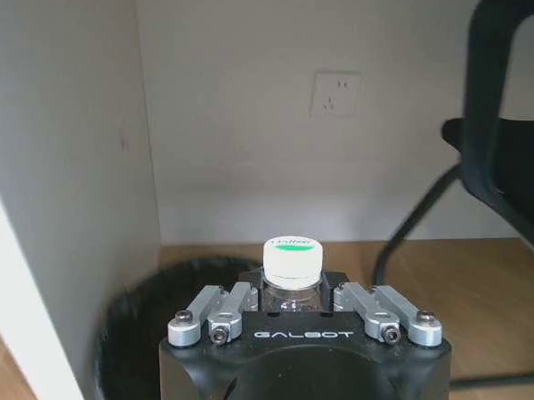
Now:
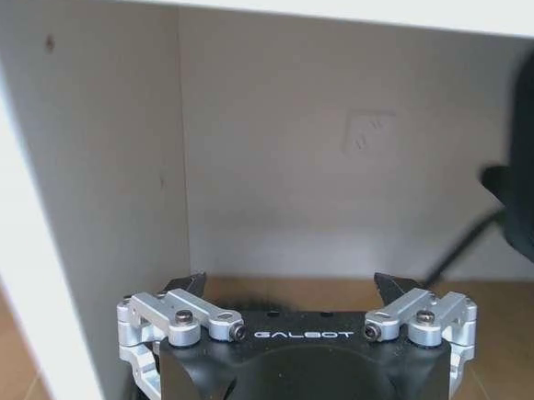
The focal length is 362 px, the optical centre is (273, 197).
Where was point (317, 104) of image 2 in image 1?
[282, 64]
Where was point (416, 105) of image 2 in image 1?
[382, 64]
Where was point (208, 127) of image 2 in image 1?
[170, 89]
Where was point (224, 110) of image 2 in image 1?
[185, 71]
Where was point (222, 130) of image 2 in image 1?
[185, 92]
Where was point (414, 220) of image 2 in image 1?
[382, 182]
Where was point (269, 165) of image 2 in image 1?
[235, 129]
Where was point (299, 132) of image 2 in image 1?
[265, 94]
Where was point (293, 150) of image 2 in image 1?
[259, 112]
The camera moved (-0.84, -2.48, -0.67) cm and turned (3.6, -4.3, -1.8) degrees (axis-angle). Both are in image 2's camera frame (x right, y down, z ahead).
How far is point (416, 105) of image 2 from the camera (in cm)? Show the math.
In image 1: (382, 64)
Lens distortion: small
Corrected for the turn = (382, 64) rotated by (-3.6, 4.3, 1.8) degrees = (414, 90)
Parallax in y = 90 - 105 = -15 px
Pixels from centre = 90 - 197 = -107 px
Depth = (focal length * move down - pixels from centre * move ahead) / parallax = (362 * (-2.48) - (-107) * (-0.67)) / (-15) = (-897.76 - 71.69) / (-15) = -969.45 / (-15) = 64.6 cm
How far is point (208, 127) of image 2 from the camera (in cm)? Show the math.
In image 1: (170, 89)
Lens distortion: small
Corrected for the turn = (170, 89) rotated by (-3.6, 4.3, 1.8) degrees = (203, 112)
Parallax in y = 112 - 127 = -15 px
Pixels from centre = 112 - 197 = -85 px
Depth = (focal length * move down - pixels from centre * move ahead) / parallax = (362 * (-2.48) - (-85) * (-0.67)) / (-15) = (-897.76 - 56.95) / (-15) = -954.71 / (-15) = 63.6 cm
